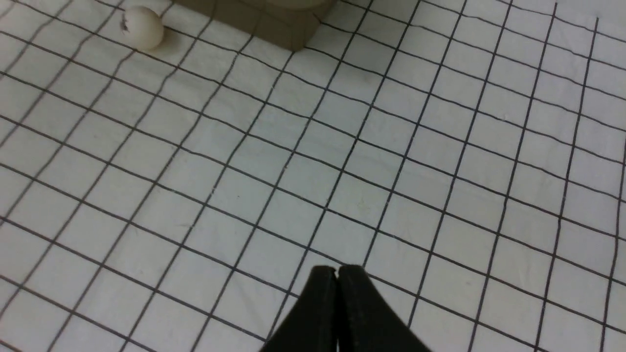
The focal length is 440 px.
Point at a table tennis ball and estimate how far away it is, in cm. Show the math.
Location: (142, 26)
Edge pixels: (124, 35), (160, 18)
Apparent size = sqrt((160 - 124)**2 + (35 - 18)**2) = 40 px
Actual size ~ 3.7 cm
Distance = focal length * actual size / apparent size = 440 * 3.7 / 40 = 40.7 cm
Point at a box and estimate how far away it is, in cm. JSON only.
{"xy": [281, 21], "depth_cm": 41.3}
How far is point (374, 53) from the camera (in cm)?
46.6
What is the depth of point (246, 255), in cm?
36.6
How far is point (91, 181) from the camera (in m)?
0.39
